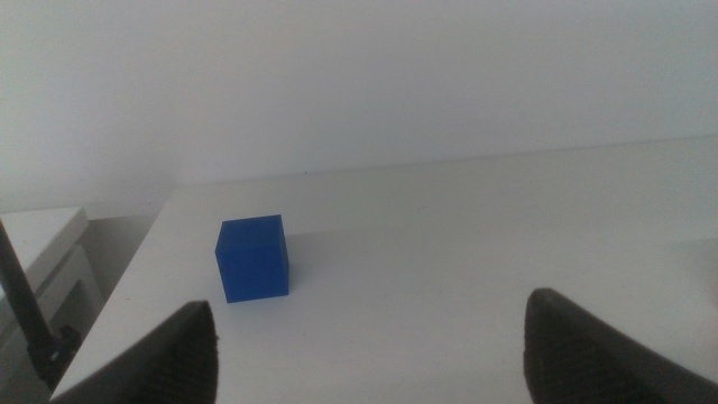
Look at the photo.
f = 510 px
- In this picture, how far from the camera is point (x=574, y=141)? Measure in cm. Answer in JSON.
- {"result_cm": 63.4}
- what depth is point (x=2, y=60) at
Measure in cm. Answer in JSON.
- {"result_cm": 56.9}
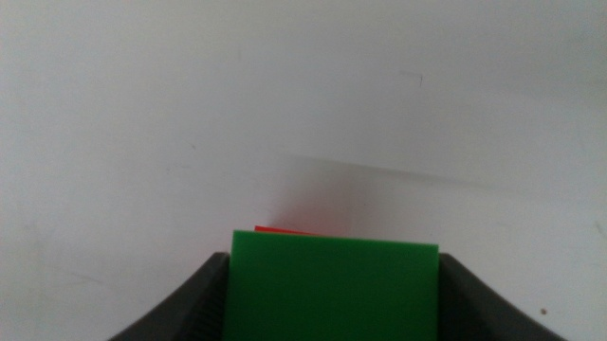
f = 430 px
- In this picture, how far from the camera is point (x=33, y=322)? Measure in cm. Answer in JSON.
- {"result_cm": 23.2}
- what depth is point (x=264, y=216) at
Measure in cm. Answer in JSON.
- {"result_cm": 24.5}
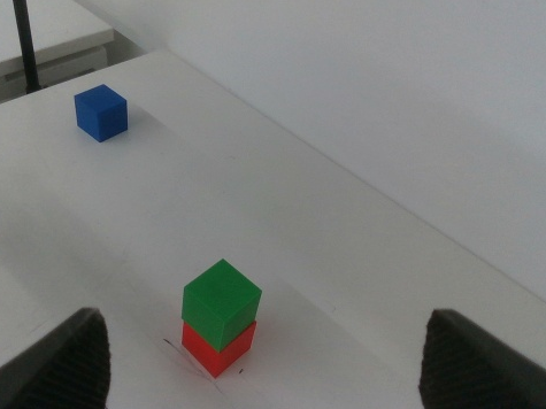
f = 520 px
- In this picture, how far from the camera is point (x=56, y=306)? Measure in cm. Answer in JSON.
- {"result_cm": 52.3}
- what depth is point (x=113, y=58) at
Measure in cm. Answer in JSON.
- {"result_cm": 104.3}
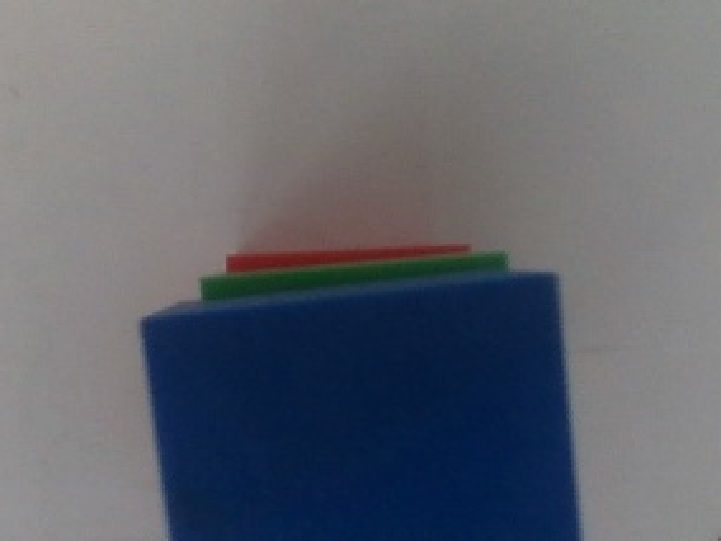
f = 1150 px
- In this picture, how far from the camera is point (x=82, y=135)? Measure in cm. Answer in JSON.
- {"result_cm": 27.4}
- what depth is point (x=625, y=425) at
Measure in cm. Answer in JSON.
- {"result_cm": 28.0}
